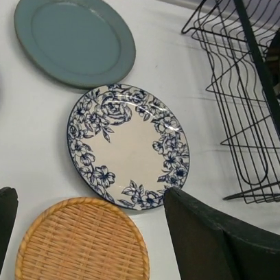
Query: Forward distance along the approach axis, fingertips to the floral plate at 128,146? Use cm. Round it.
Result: 22 cm
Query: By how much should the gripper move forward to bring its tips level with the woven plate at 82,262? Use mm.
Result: 39 mm
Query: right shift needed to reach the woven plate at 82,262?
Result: No
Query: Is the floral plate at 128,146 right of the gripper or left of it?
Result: Right
